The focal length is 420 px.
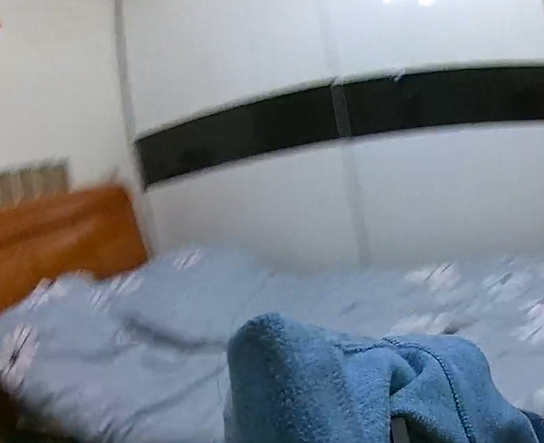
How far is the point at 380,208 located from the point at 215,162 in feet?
2.655

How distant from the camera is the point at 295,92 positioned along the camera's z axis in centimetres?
182.3

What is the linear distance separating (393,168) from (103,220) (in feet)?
4.094

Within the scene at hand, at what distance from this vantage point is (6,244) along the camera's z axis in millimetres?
1156

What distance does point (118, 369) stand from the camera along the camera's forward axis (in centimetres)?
93.4

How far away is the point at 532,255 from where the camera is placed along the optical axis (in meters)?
1.295

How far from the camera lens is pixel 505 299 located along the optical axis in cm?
92.9

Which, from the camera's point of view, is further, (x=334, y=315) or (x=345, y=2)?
(x=345, y=2)

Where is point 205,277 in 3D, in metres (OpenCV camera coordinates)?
(-0.237, 0.189, 1.438)

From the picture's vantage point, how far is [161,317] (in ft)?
3.756

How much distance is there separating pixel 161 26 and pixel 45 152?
0.902 metres

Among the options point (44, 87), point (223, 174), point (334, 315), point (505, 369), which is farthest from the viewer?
point (223, 174)

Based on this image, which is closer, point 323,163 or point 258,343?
point 258,343

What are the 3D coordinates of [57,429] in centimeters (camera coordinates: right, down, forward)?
(-58.4, 48.2, 87.0)

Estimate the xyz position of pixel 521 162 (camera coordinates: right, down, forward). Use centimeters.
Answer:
(105.8, -31.0, 156.6)

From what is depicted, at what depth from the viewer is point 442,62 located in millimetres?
1611

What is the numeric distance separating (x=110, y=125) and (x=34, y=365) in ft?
4.730

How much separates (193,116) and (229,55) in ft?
1.126

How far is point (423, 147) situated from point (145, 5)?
1.654 metres

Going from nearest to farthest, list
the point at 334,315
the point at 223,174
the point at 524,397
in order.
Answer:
the point at 524,397 → the point at 334,315 → the point at 223,174

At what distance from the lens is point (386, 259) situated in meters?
1.799

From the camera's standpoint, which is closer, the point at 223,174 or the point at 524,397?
the point at 524,397

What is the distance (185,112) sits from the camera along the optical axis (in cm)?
199.6
